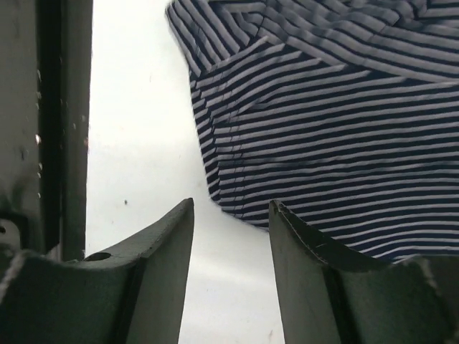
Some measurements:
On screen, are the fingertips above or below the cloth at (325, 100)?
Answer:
below
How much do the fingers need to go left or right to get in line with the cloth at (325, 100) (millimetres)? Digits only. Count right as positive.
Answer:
+61
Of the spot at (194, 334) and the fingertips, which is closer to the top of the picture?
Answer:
the fingertips
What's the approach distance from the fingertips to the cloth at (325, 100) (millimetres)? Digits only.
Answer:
67
